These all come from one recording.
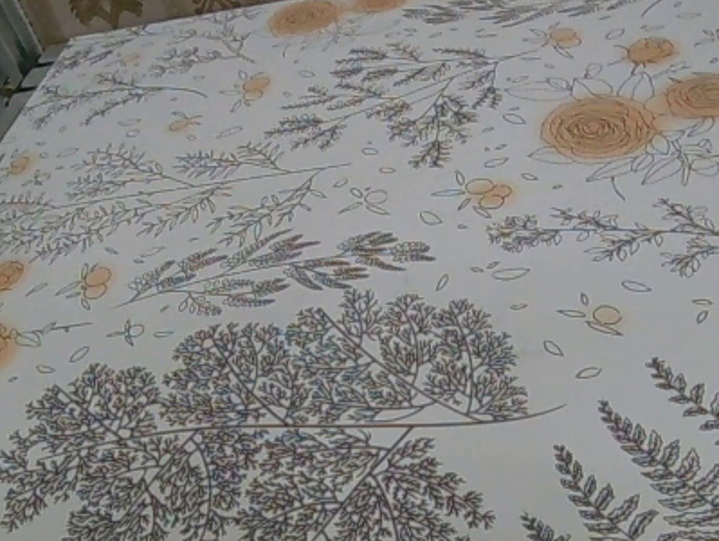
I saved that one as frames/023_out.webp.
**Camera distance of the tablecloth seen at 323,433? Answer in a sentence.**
The image puts the tablecloth seen at 323,433 at a depth of 191mm.

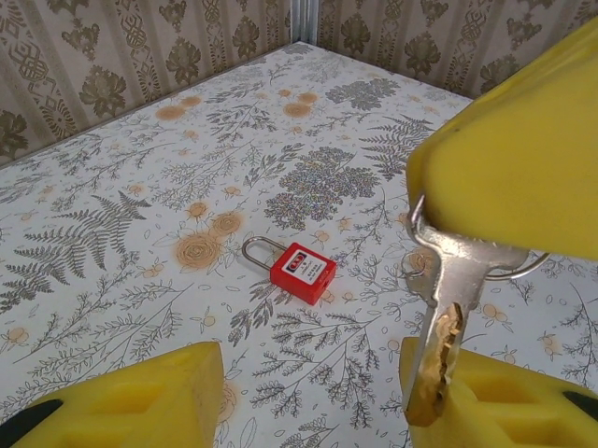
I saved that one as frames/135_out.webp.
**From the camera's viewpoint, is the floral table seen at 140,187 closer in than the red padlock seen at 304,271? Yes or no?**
No

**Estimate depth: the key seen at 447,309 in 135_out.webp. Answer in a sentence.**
The estimated depth of the key seen at 447,309 in 135_out.webp from the camera is 66mm.

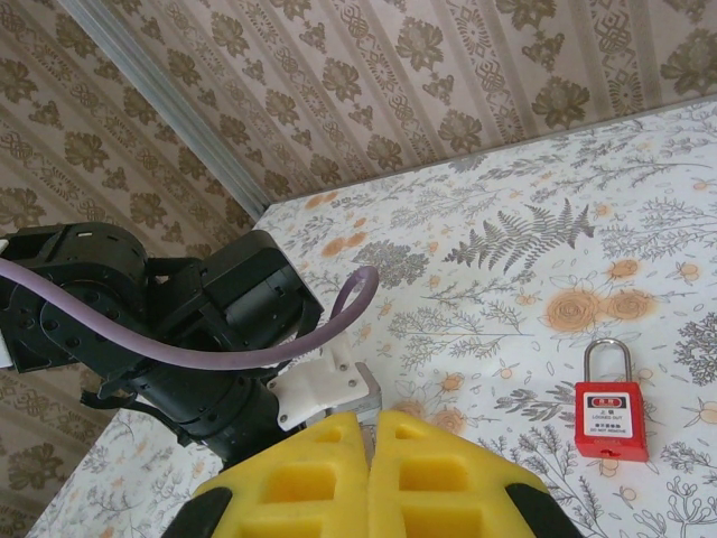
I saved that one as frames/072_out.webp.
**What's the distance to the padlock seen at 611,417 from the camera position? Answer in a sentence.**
The distance between the lens and the padlock seen at 611,417 is 277mm.

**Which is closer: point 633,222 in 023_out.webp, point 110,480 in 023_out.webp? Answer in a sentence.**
Of point 633,222 in 023_out.webp and point 110,480 in 023_out.webp, the lower depth value goes to point 110,480 in 023_out.webp.

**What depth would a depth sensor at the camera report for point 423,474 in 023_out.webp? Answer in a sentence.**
Point 423,474 in 023_out.webp is at a depth of 177mm.

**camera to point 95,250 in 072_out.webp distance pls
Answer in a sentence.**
Measured from the camera, point 95,250 in 072_out.webp is 230mm away.

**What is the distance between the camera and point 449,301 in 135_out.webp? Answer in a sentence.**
Point 449,301 in 135_out.webp lies at roughly 66mm from the camera.

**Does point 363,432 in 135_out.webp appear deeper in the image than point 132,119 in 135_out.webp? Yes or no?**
No

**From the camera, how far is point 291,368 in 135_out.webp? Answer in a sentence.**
Along the camera's viewing axis, point 291,368 in 135_out.webp is 271mm out.

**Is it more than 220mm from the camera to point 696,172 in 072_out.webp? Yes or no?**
Yes

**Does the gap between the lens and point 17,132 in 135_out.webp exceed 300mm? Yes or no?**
Yes

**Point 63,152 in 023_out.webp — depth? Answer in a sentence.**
Seen from the camera, point 63,152 in 023_out.webp lies at a depth of 327mm.

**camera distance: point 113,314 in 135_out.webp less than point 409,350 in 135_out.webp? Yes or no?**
No

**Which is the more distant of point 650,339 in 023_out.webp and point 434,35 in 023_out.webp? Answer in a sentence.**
Between point 650,339 in 023_out.webp and point 434,35 in 023_out.webp, the one lying at greater depth is point 434,35 in 023_out.webp.

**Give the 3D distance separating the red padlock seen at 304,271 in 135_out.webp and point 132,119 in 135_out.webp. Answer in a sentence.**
A straight line from the red padlock seen at 304,271 in 135_out.webp to point 132,119 in 135_out.webp would be 360mm long.

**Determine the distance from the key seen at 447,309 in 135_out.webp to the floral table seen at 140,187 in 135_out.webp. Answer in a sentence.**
Between the key seen at 447,309 in 135_out.webp and the floral table seen at 140,187 in 135_out.webp, the distance is 404mm.

